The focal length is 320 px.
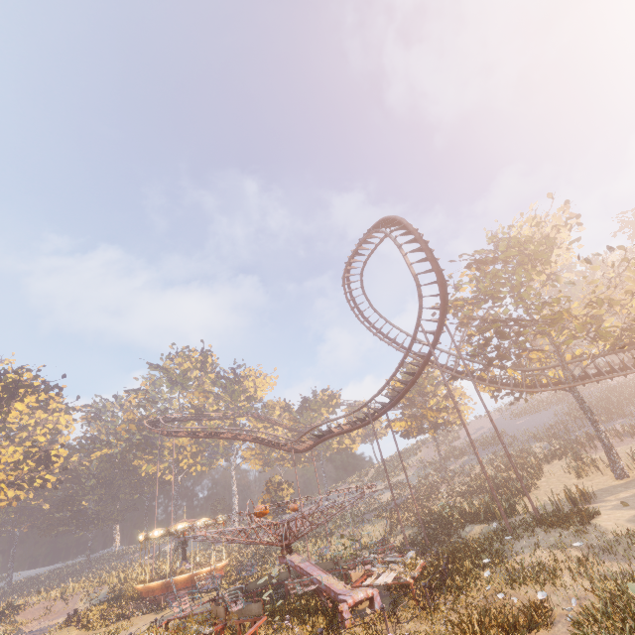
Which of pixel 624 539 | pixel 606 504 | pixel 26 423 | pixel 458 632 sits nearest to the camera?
pixel 458 632

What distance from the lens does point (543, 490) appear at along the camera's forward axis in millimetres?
24922

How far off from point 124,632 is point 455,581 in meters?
19.4

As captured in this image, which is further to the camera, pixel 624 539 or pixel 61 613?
pixel 61 613

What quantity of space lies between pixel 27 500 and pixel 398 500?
74116 millimetres

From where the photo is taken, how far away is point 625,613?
6273 mm

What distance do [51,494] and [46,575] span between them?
47.3 ft

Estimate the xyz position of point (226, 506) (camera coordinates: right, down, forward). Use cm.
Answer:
(-1855, 3862, 6488)

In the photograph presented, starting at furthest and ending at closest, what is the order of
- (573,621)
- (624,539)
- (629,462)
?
(629,462) > (624,539) > (573,621)

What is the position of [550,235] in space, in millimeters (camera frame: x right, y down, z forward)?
(19523, -6868, 26641)

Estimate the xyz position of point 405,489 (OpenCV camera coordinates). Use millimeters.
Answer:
(12298, 24110, 44469)

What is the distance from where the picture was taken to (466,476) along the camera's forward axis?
39.1 m

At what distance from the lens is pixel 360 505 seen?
45188 mm

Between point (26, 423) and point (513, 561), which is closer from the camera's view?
point (513, 561)

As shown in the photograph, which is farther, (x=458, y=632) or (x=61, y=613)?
(x=61, y=613)

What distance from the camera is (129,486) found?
71375mm

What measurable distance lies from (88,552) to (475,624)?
75.3 m

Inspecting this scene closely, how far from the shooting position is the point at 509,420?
6031 centimetres

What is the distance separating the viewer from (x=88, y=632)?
20.4m

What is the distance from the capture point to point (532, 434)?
42562 millimetres

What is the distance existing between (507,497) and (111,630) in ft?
84.8

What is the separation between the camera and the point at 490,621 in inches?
346

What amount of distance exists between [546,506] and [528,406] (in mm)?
47410
